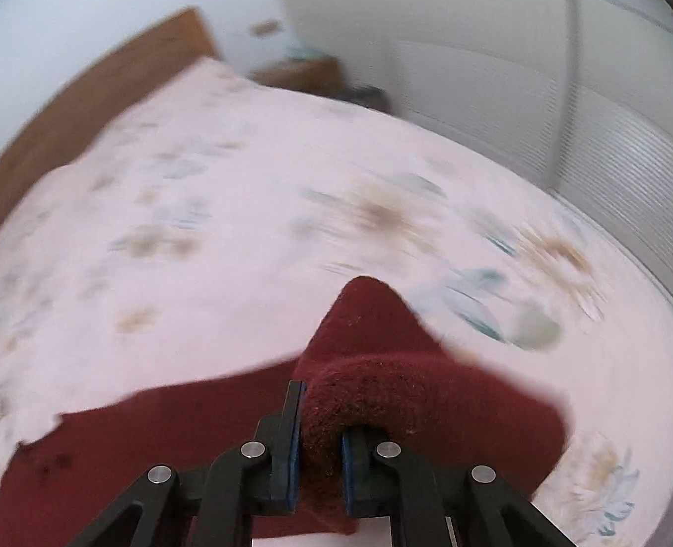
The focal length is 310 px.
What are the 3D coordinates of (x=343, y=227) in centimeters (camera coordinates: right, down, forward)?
(0.8, -5.1, 34.3)

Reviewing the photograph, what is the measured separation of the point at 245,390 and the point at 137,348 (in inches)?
7.05

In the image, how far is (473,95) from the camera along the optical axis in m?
0.907

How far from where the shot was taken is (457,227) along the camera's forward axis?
1.026 feet

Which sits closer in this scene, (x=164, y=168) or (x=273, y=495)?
(x=273, y=495)

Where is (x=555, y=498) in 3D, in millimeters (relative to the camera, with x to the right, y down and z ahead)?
(172, 163, 140)

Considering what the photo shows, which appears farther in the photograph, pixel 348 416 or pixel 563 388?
pixel 563 388

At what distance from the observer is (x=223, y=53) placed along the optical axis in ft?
4.302

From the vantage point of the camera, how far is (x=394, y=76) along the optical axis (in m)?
1.156

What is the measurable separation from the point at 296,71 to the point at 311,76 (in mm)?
90

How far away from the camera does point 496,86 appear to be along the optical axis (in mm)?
806

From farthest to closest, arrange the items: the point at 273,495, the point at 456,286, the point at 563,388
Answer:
the point at 456,286 → the point at 563,388 → the point at 273,495

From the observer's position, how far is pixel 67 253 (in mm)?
585

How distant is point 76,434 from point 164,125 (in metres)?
1.017

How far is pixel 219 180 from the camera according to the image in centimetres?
50.0

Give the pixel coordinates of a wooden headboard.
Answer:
[82, 119]

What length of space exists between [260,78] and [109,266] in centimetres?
134.3

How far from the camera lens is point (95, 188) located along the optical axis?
79.7 centimetres

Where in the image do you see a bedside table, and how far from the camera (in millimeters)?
(300, 74), 1314 millimeters
